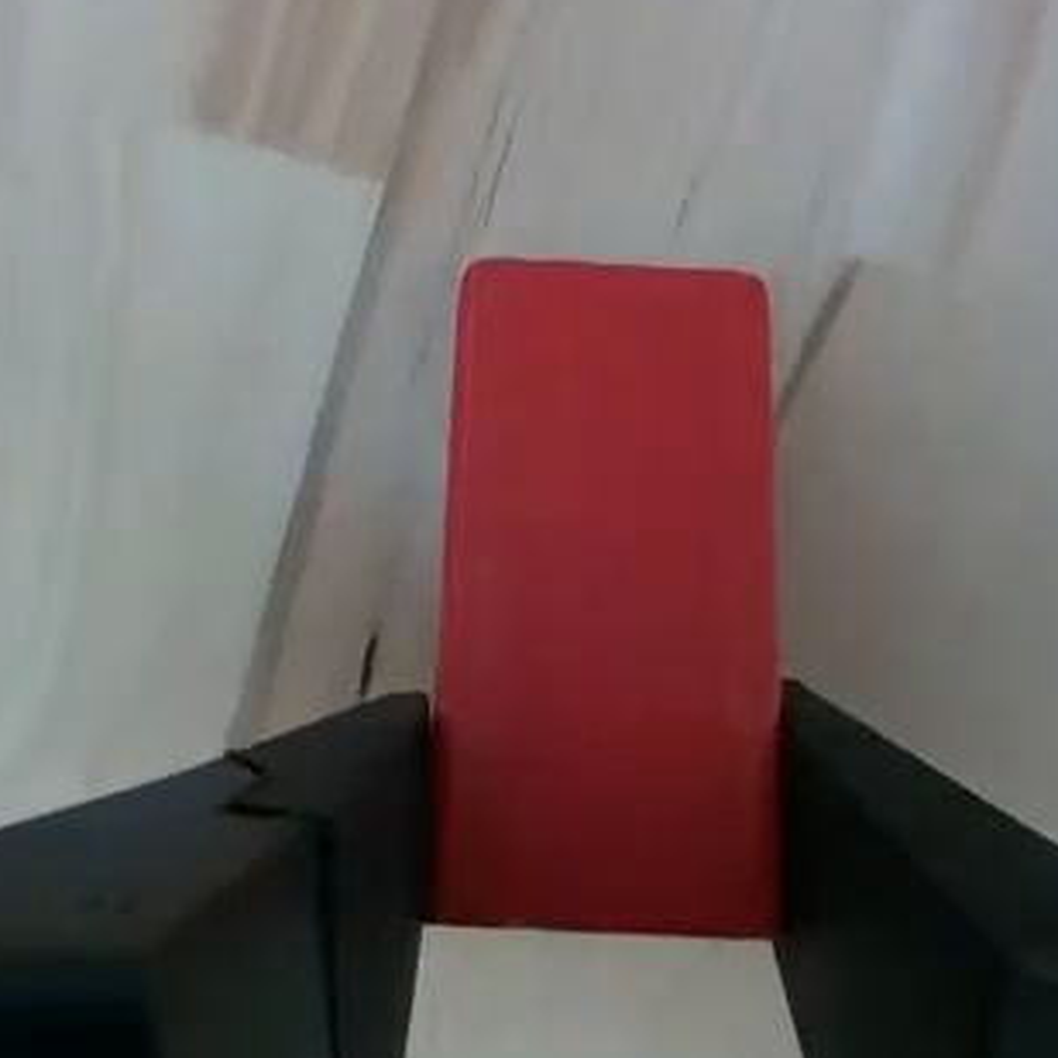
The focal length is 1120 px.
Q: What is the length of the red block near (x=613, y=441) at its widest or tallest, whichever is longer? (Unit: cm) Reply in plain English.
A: The maximum extent of the red block near (x=613, y=441) is roughly 5.7 cm.
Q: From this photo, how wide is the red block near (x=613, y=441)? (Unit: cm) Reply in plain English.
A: Measured across, the red block near (x=613, y=441) comes to 2.8 cm.
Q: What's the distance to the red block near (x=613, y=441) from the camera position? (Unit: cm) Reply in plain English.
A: The depth of the red block near (x=613, y=441) is 10.0 cm.
